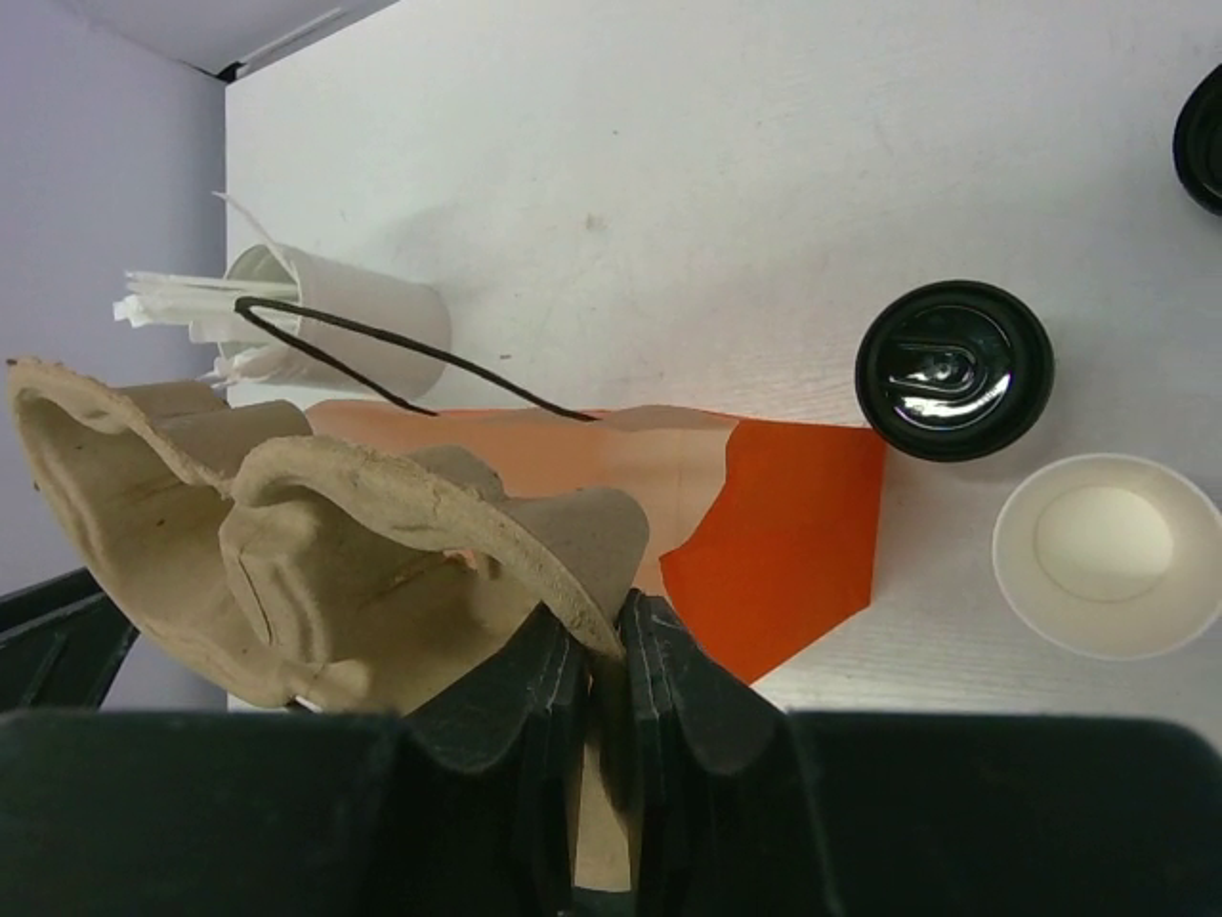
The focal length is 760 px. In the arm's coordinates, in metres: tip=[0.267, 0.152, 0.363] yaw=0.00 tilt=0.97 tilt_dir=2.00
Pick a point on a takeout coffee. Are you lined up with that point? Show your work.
Takeout coffee: at (953, 371)
Spot straight below the gripper: (592, 550)
Error right in the picture ≈ 0.038 m
Error up in the picture ≈ 0.054 m
Picture right, in the arm's axes = (cos(yaw), sin(yaw)) = (cos(0.00), sin(0.00)) = (1.000, 0.000)
Picture up, in the arm's axes = (-sin(yaw), cos(yaw)) = (0.000, 1.000)
Move = error right * picture right + error up * picture up = 0.038 * (1.000, 0.000) + 0.054 * (0.000, 1.000) = (0.038, 0.054) m
Target = tip + move = (0.267, 0.152) + (0.038, 0.054) = (0.305, 0.206) m
Length of the move = sqrt(0.038^2 + 0.054^2) = 0.066 m
Lined up (within 0.02 m)? 0.066 >= 0.02, so no
